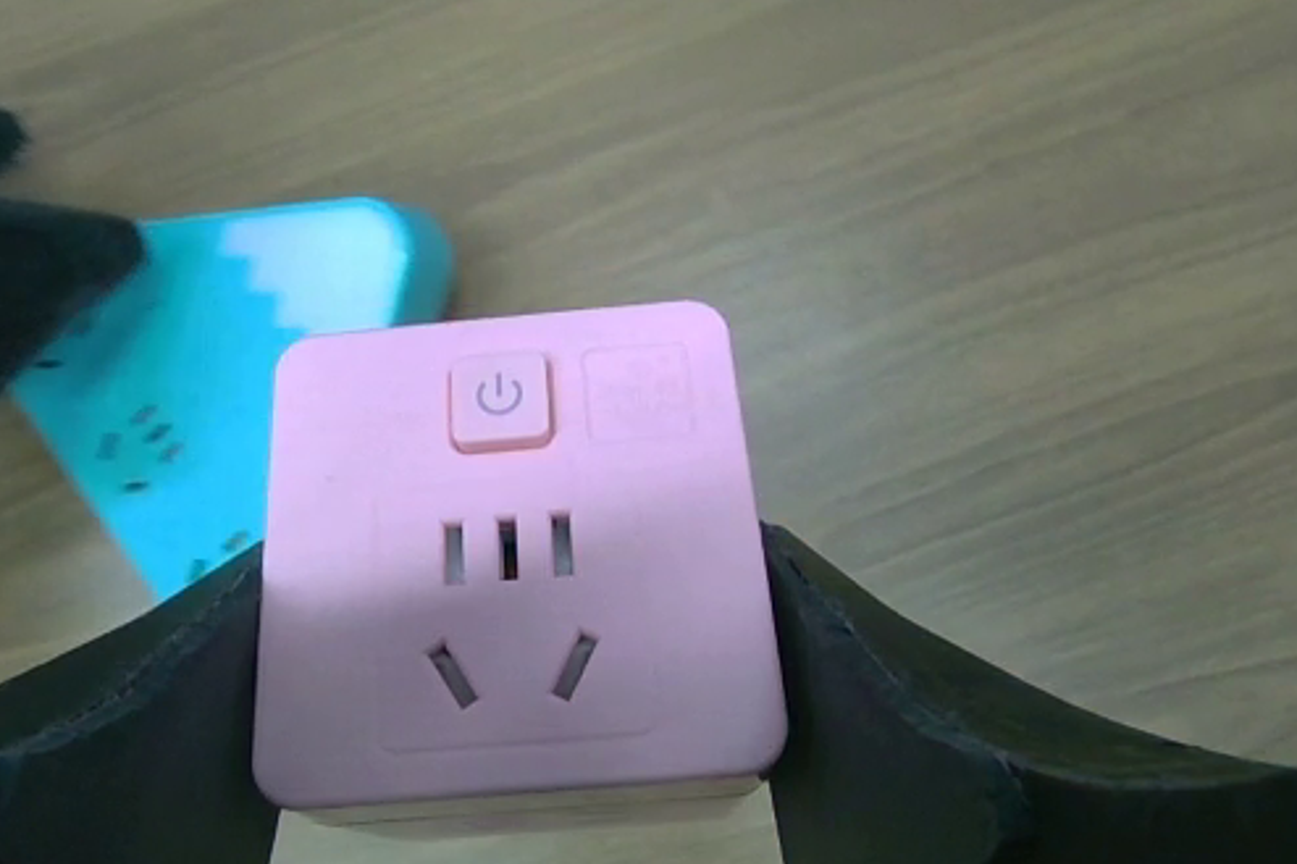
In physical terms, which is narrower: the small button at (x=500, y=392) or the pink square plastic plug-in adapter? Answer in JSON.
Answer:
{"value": "small button"}
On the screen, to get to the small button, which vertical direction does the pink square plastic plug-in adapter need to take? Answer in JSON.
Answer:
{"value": "up"}
